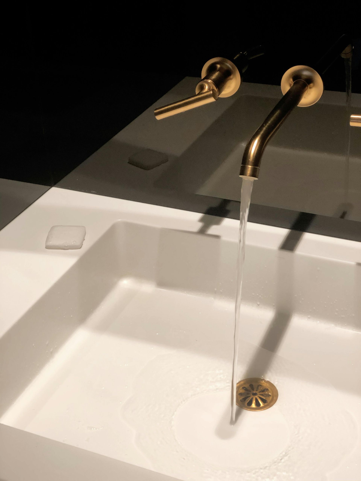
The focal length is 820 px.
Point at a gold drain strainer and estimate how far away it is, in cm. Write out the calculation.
Location: (256, 394)
Edge pixels: (237, 393), (277, 395)
Size in the image = sqrt((277 - 237)^2 + (395 - 393)^2) = 40 px
Real size: about 5.3 cm
Depth = focal length * real size / size in the image = 820 * 5.3 / 40 = 108.7 cm
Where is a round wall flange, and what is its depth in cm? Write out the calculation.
Location: (222, 75)
Edge pixels: (208, 60), (236, 91)
Size in the image = sqrt((236 - 208)^2 + (91 - 60)^2) = 42 px
Real size: about 5.1 cm
Depth = focal length * real size / size in the image = 820 * 5.1 / 42 = 99.6 cm
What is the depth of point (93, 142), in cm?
125.1
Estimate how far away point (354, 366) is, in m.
1.08
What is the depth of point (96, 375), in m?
1.08
